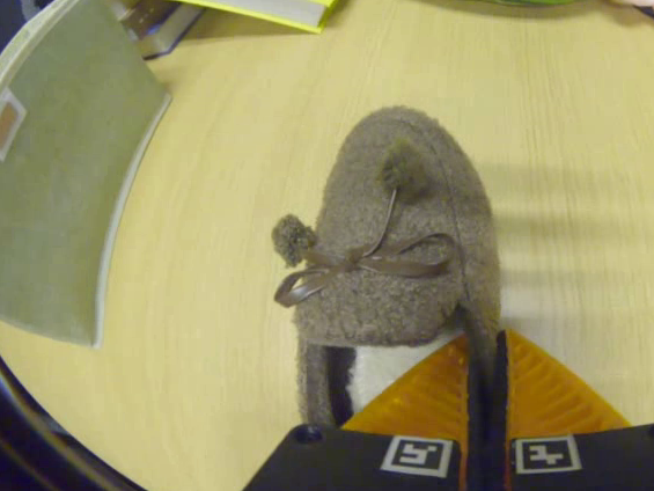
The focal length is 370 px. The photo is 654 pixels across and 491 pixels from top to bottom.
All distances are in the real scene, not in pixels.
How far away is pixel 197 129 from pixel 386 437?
0.956ft

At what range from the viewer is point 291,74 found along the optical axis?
288mm

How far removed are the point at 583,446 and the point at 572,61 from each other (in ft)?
1.067

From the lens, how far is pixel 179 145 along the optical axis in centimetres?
29.1

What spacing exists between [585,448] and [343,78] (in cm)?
29.9

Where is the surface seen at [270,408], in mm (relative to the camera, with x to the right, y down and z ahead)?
(-43, 105, 193)

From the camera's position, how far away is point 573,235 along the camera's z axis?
17.3cm

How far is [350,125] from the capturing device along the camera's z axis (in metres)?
0.247

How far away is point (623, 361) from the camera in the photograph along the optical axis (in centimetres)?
13.9

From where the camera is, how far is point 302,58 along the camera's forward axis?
0.968 feet

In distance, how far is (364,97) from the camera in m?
0.255

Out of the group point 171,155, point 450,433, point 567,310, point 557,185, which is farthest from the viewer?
point 171,155

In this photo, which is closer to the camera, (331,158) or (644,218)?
(644,218)

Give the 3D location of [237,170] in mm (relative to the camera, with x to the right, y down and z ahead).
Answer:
(-67, -56, 258)

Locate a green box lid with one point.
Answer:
(46, 169)

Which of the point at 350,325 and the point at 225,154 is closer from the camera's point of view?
the point at 350,325

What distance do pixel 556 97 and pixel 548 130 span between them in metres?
0.042

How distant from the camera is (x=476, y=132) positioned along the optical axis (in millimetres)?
217
